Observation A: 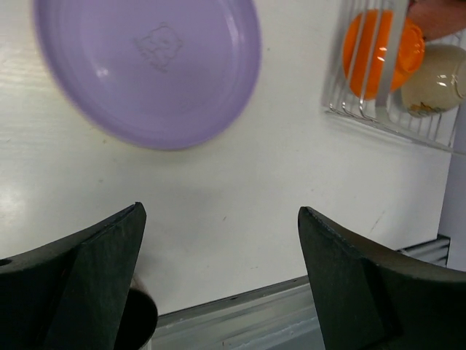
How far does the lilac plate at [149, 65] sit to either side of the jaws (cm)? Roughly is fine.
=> left: 8
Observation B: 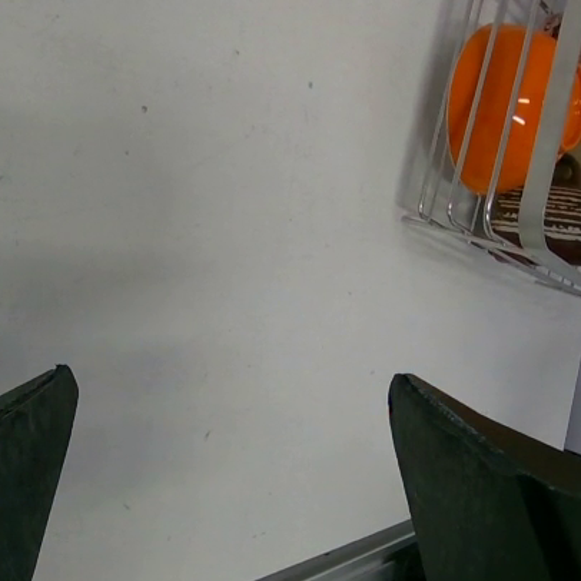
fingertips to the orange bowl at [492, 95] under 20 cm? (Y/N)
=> N
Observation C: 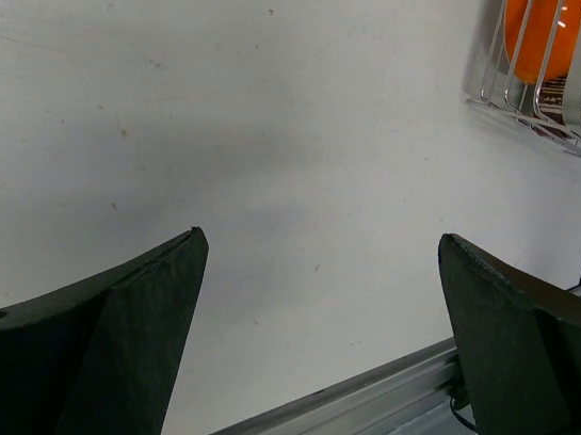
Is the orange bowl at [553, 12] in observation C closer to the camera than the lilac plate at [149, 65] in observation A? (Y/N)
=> N
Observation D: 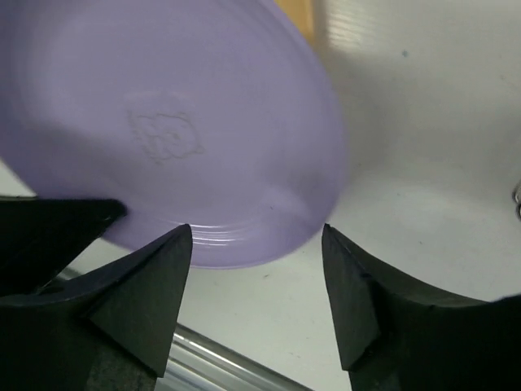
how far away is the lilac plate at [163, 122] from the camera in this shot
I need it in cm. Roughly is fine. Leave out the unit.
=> 18
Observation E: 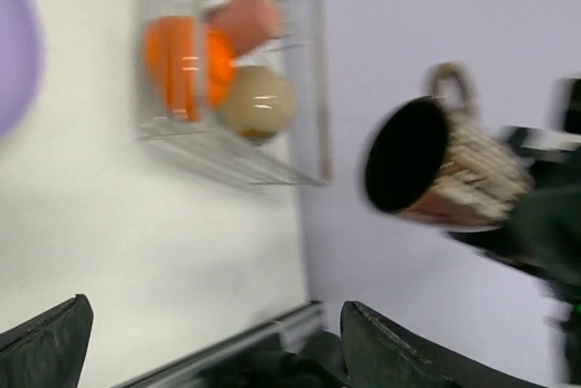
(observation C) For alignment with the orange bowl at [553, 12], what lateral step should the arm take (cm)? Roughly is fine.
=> right: 18
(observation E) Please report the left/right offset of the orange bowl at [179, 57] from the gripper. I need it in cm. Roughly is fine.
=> left: 5
